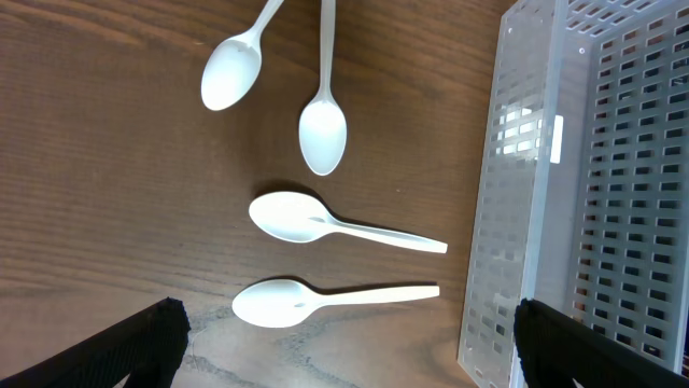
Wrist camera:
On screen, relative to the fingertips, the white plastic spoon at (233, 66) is higher.
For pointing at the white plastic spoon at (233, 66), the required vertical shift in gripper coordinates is up.
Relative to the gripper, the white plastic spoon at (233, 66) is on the left.
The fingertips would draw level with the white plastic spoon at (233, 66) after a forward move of 206 millimeters.
